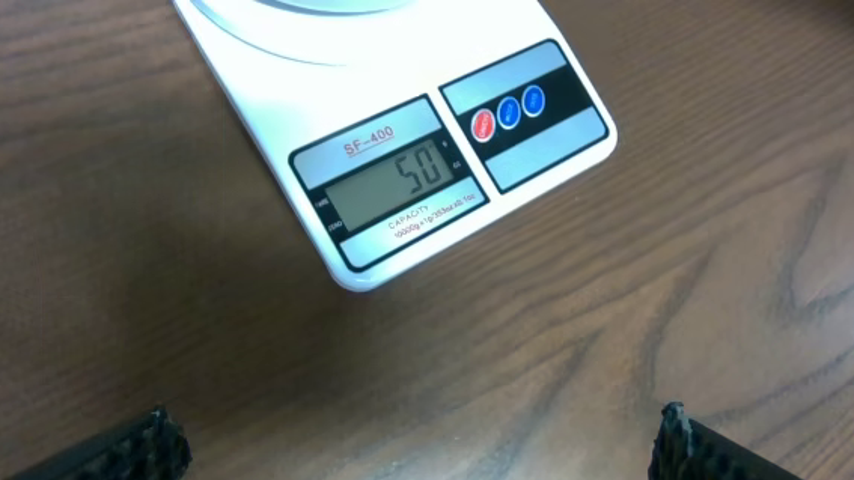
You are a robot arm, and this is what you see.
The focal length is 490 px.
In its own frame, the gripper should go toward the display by 0.3 centimetres left and 2.0 centimetres up.
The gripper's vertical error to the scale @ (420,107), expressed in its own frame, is 4.3 centimetres up.
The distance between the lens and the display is 20.4 centimetres.
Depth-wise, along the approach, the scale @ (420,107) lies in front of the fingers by 14.9 centimetres.
